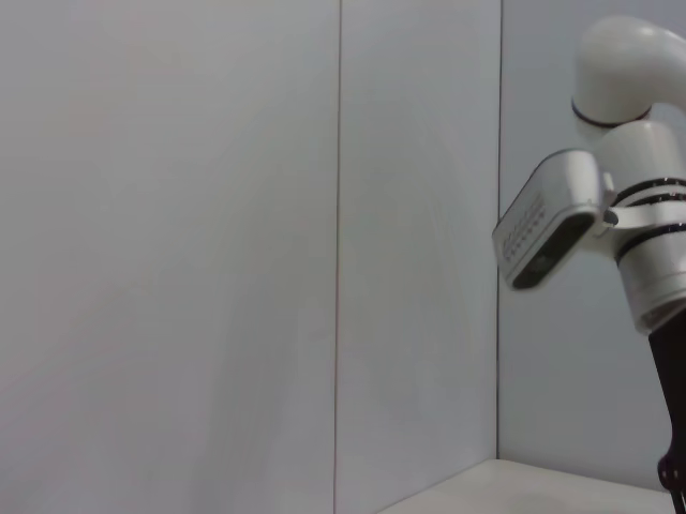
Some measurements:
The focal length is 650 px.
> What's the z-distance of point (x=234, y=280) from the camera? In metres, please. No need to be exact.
Point (x=234, y=280) sits about 0.59 m away.
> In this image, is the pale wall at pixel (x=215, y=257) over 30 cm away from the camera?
yes
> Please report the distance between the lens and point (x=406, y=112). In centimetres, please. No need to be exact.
About 81 cm.
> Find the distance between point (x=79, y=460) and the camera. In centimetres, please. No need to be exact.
Somewhere near 47 cm.
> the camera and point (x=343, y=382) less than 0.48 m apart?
no
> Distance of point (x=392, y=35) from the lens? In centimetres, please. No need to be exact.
79 cm.
